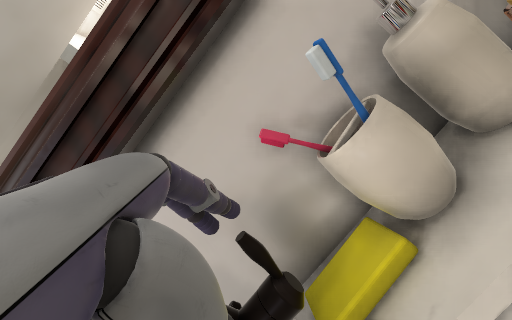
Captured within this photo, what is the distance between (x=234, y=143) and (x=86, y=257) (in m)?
0.259

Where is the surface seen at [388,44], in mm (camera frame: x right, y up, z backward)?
(125, 109, -246)

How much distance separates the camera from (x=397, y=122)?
0.213m

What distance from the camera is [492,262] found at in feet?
0.562

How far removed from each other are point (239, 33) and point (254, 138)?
0.397ft

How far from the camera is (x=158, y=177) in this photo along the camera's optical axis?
10.9 centimetres

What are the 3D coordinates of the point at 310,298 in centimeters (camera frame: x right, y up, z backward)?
(5.7, -14.5, -27.2)

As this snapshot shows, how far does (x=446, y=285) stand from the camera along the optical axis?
0.611 ft

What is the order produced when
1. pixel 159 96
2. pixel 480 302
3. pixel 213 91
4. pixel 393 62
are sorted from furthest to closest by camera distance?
pixel 213 91, pixel 159 96, pixel 393 62, pixel 480 302

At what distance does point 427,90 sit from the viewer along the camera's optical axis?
0.795 feet

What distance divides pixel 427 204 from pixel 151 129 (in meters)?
0.296

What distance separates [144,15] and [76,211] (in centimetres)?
26.8

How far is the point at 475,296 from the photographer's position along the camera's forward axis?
6.56 inches

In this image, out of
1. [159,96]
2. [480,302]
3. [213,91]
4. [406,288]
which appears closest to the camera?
[480,302]

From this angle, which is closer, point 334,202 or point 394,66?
point 394,66

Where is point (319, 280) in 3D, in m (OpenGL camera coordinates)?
(0.068, -0.129, -0.280)

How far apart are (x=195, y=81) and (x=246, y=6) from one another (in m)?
0.102

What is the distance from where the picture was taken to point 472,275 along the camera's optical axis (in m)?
0.176

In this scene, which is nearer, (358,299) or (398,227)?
(358,299)

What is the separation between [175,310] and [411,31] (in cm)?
26.1

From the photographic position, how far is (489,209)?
7.75 inches

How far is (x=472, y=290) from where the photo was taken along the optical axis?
170 mm

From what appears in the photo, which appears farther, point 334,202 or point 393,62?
point 334,202
